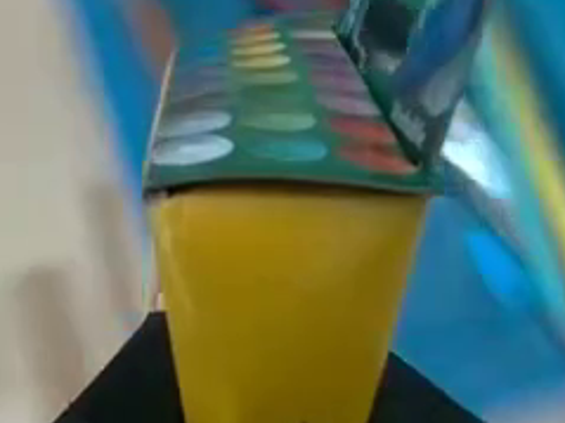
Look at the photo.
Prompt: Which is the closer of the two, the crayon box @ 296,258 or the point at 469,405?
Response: the crayon box @ 296,258

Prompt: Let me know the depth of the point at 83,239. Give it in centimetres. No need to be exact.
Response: 31 centimeters

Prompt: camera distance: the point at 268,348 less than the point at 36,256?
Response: yes

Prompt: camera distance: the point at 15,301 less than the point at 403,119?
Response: no

